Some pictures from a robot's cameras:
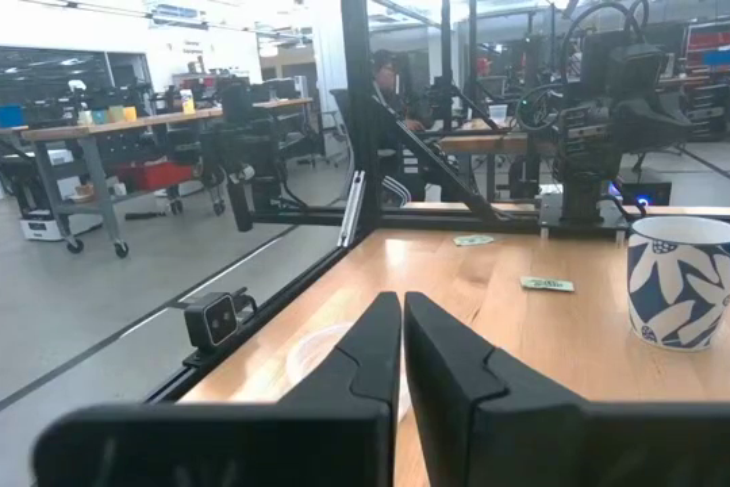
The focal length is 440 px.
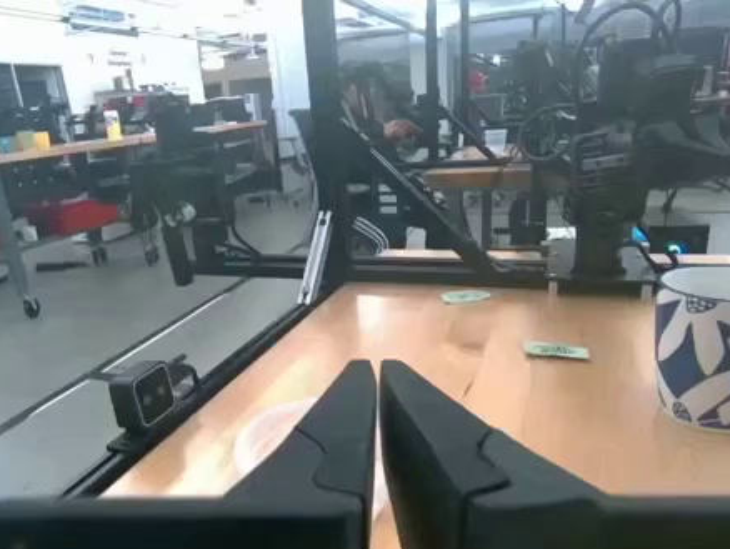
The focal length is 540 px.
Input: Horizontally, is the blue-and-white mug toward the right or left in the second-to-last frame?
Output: Right
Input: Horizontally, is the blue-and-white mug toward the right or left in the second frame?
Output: Right
